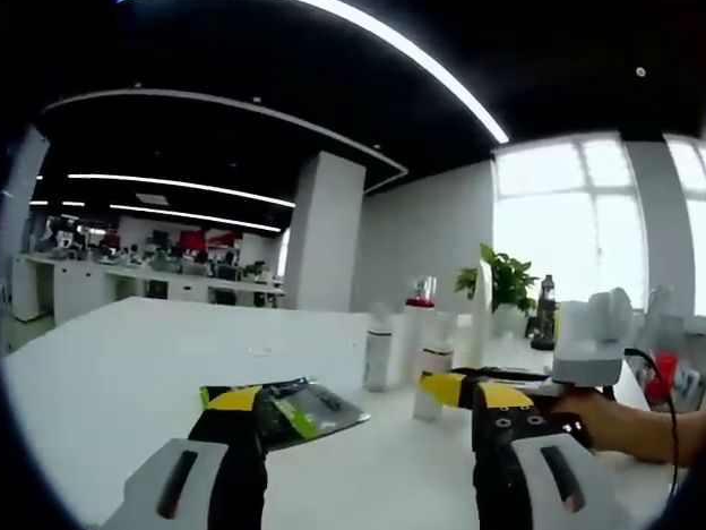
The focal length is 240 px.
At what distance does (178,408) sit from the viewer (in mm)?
155

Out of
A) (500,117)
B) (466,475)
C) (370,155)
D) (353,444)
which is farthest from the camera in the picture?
(370,155)

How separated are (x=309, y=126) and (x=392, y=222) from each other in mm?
1857

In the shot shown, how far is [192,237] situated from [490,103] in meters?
5.09

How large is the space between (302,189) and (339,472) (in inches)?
128.48

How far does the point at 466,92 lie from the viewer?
4.585ft

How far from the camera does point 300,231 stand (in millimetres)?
2890

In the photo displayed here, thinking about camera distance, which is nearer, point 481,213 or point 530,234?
point 530,234

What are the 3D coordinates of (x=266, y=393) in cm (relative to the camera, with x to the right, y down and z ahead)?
(-10.3, 14.7, 23.8)

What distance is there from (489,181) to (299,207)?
7.748 feet

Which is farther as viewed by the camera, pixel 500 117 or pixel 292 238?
pixel 292 238

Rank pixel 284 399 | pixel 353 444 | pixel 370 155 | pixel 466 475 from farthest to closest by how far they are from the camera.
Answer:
pixel 370 155 → pixel 284 399 → pixel 353 444 → pixel 466 475

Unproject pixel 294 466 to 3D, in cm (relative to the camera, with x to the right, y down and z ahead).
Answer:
(-4.6, 14.7, 12.8)

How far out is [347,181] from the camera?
301.9 centimetres

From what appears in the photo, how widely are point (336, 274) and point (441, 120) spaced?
221.7 centimetres

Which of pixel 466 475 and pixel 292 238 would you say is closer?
pixel 466 475

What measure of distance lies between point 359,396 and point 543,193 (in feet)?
8.29

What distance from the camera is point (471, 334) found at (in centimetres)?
26.8

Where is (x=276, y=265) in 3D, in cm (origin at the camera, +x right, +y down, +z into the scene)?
(-162.5, 0.0, 493.2)

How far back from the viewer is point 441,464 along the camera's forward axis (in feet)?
0.44

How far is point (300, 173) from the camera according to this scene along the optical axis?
331.4cm

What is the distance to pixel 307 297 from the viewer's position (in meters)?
2.72

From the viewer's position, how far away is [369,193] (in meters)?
4.20
